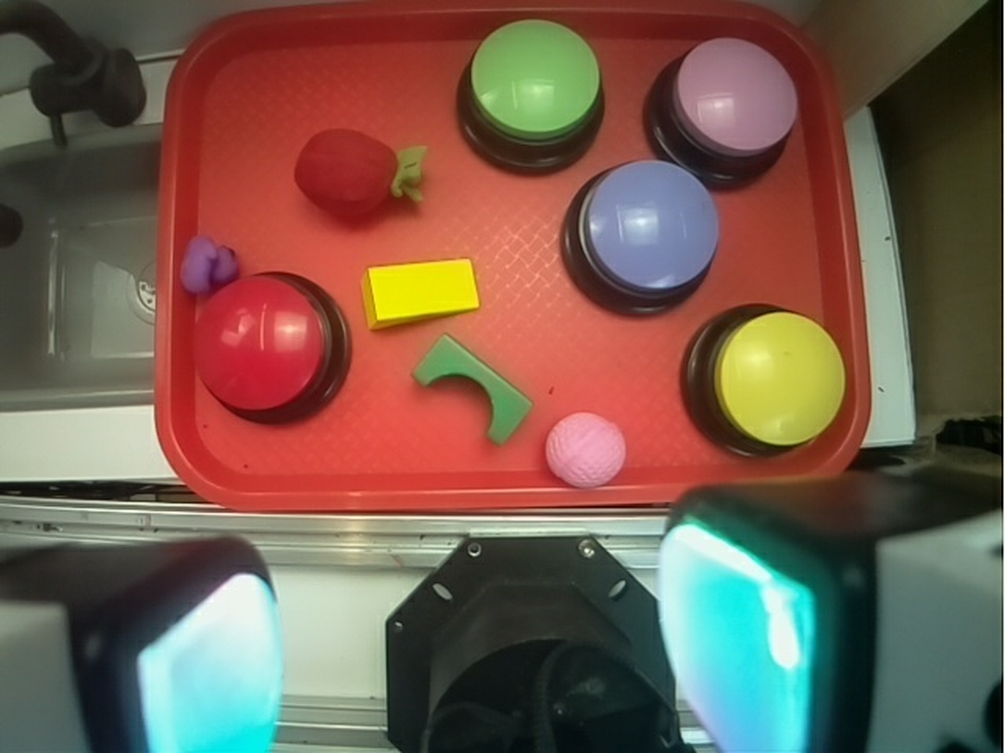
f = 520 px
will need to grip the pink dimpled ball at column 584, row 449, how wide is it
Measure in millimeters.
43 mm
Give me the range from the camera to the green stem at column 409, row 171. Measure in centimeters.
28.1 cm
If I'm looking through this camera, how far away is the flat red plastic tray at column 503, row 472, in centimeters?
29.2 cm
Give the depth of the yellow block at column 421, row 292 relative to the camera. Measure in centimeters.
28.9 cm
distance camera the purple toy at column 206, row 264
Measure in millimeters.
282 mm
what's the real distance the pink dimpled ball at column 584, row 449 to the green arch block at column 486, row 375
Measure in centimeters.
6.6 cm
